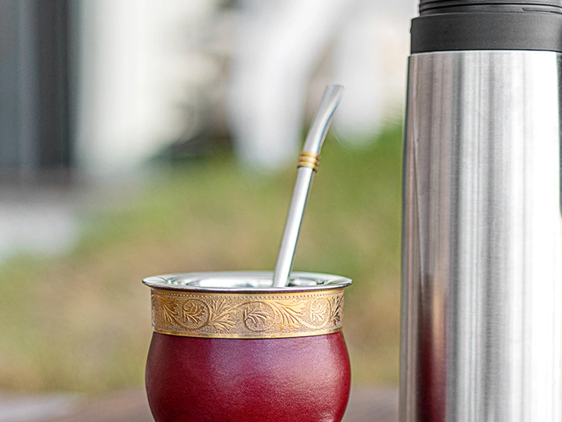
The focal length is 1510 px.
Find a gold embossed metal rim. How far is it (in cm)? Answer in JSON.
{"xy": [247, 309], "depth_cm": 72.3}
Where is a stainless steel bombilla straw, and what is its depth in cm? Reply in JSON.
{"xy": [304, 182], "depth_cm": 76.7}
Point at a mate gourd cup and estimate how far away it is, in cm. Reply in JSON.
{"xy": [249, 394], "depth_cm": 72.2}
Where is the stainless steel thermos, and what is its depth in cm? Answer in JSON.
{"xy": [493, 210], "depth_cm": 76.8}
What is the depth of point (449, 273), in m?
0.774
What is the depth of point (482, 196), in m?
0.768
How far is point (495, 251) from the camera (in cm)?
76.8
